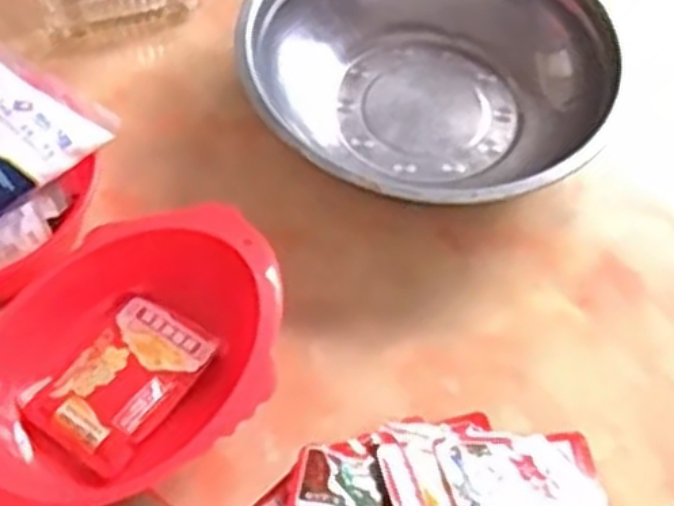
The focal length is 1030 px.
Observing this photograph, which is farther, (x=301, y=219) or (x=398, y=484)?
(x=301, y=219)

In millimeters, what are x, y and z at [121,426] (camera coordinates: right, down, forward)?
(-121, 97, 583)

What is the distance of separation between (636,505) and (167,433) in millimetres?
266

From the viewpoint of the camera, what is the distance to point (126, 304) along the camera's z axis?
628 millimetres

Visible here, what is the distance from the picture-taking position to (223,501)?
57.3 centimetres

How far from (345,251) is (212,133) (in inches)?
5.31

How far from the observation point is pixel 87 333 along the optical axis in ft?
2.02

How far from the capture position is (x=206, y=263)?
0.62 metres

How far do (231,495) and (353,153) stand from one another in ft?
0.85

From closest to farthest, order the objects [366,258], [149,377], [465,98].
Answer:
[149,377] < [366,258] < [465,98]

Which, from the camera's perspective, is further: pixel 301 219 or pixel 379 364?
pixel 301 219

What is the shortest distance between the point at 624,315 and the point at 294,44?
11.66 inches

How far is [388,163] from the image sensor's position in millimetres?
717

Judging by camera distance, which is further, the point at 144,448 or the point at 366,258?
the point at 366,258

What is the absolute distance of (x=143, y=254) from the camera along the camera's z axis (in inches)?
24.42

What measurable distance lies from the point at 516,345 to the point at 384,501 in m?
0.15

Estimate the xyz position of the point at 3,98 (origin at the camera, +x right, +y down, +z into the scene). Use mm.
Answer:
(-205, -95, 633)

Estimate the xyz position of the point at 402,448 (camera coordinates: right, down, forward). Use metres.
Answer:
(0.035, 0.106, 0.565)

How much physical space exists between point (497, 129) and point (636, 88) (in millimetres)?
231

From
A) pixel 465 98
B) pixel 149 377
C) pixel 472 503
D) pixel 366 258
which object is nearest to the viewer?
pixel 472 503

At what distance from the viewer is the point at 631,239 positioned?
691mm

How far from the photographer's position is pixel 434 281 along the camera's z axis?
2.183 feet

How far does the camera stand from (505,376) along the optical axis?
626 mm
